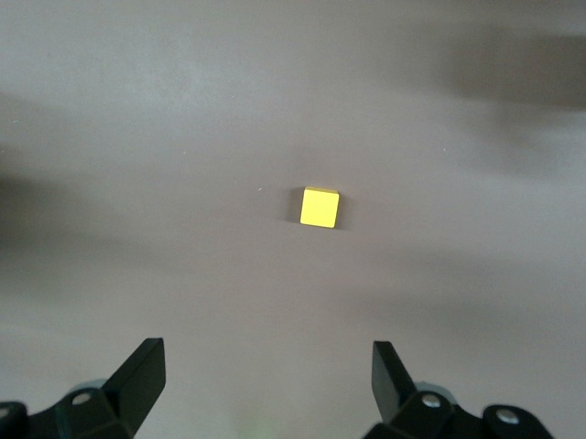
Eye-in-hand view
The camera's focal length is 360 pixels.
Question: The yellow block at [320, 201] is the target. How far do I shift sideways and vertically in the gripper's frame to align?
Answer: Right 5.1 cm, up 4.7 cm

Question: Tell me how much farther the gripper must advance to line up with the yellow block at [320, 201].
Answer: 35.4 cm

